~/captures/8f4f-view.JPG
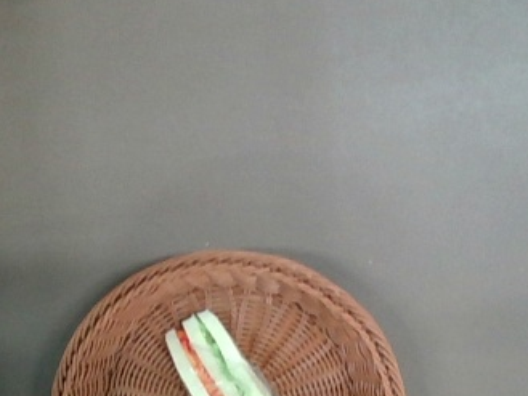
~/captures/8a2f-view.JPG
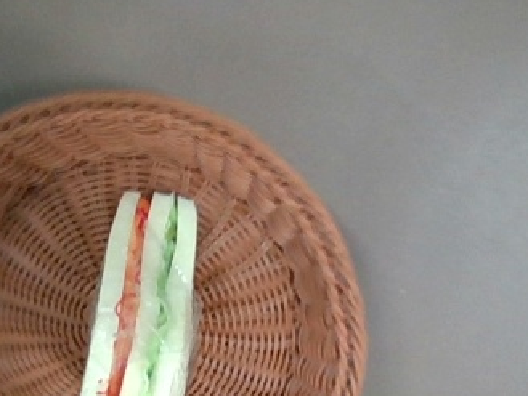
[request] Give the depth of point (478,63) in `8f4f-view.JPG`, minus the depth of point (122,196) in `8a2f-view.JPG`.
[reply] 16 centimetres
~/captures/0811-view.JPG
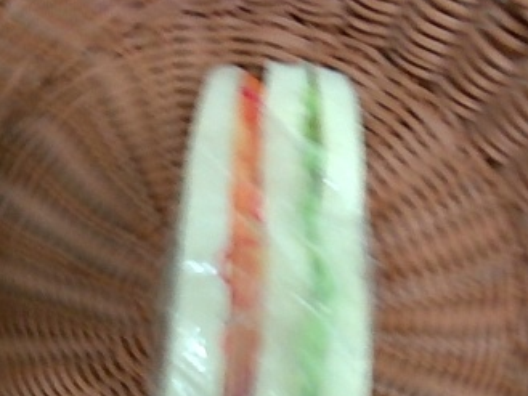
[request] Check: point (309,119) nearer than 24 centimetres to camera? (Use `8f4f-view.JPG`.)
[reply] No
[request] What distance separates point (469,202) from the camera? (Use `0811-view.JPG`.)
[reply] 22 centimetres
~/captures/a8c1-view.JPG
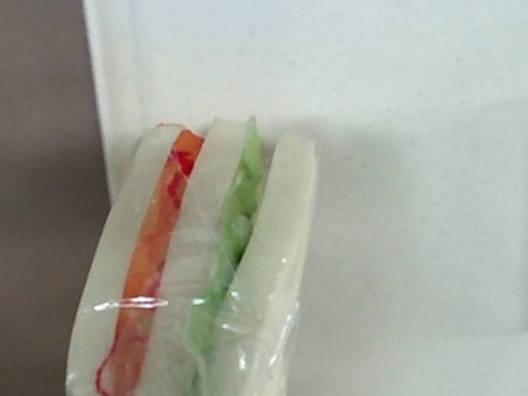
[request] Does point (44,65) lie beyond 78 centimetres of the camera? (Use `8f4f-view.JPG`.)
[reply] No
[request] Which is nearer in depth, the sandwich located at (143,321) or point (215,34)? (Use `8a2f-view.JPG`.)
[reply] The sandwich located at (143,321)
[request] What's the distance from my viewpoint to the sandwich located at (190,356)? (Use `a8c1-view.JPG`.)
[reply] 12 centimetres
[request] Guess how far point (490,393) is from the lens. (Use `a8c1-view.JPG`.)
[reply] 22 centimetres
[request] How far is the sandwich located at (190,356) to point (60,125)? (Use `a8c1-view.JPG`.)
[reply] 12 centimetres
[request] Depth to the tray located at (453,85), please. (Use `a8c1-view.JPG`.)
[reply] 20 centimetres
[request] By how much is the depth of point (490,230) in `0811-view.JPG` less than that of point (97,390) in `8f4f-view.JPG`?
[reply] 30 centimetres
